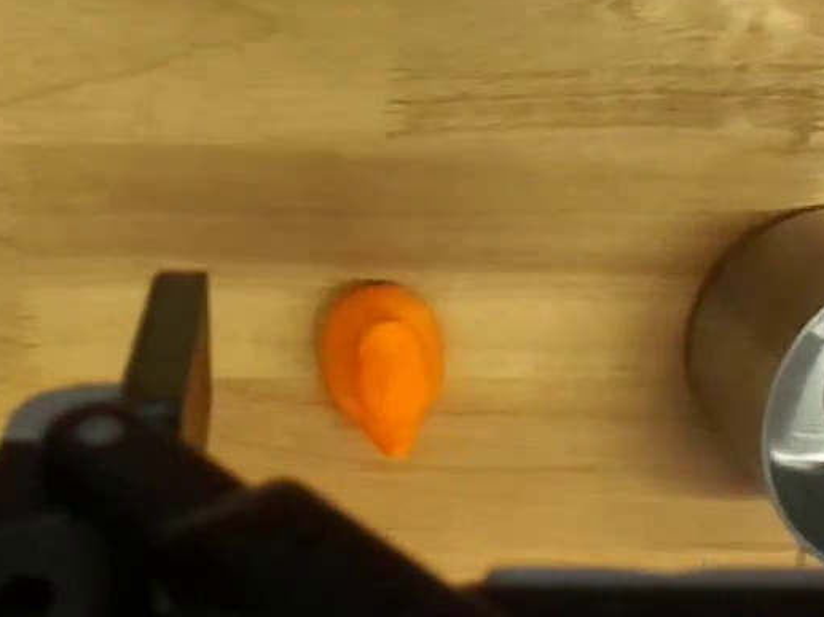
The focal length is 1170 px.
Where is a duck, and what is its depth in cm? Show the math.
Position in the image: (383, 357)
Edge pixels: (380, 281), (380, 451)
Apparent span = 451 - 281 = 170 px
Real span ≈ 5.1 cm
Distance from the camera = focal length * real span / apparent span = 1170 * 5.1 / 170 = 35.1 cm
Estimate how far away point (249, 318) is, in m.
0.371
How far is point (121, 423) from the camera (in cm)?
11.6
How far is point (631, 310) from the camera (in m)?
0.372
